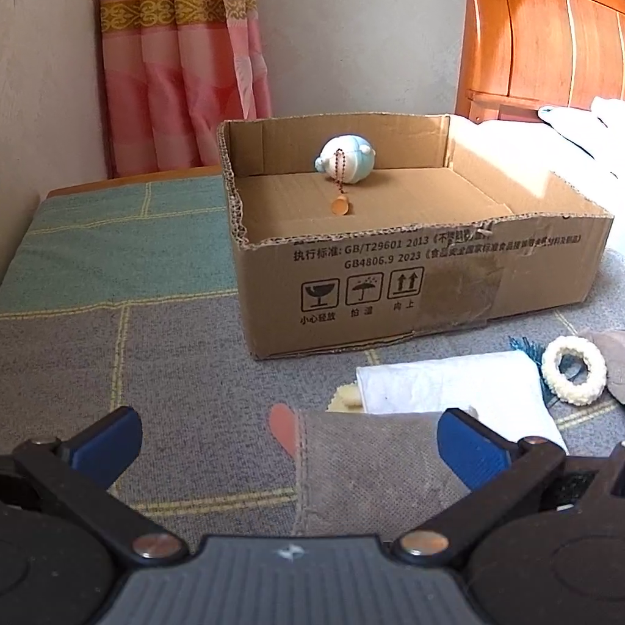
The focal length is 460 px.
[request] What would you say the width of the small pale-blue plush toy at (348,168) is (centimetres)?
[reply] 4.8 centimetres
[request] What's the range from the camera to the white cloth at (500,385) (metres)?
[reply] 0.209 metres
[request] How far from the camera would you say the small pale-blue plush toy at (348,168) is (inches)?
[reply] 15.5 inches
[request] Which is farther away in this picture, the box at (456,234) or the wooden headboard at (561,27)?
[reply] the wooden headboard
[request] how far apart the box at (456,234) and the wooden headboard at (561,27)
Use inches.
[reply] 51.5 inches
